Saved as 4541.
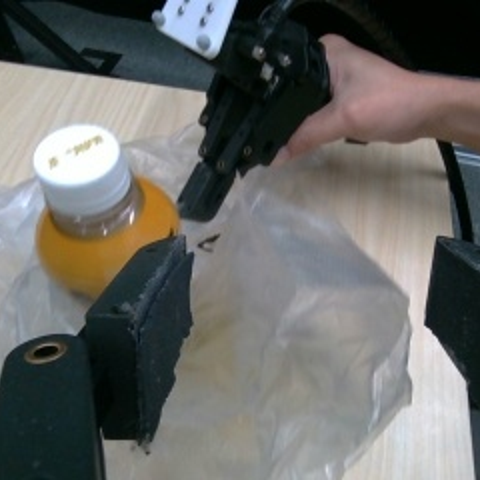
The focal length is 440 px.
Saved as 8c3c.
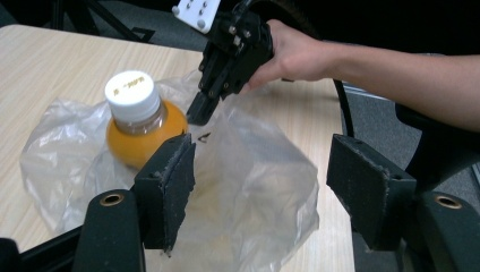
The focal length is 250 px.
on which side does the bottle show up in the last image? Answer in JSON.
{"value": "left"}
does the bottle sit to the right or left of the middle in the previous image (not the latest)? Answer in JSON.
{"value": "left"}
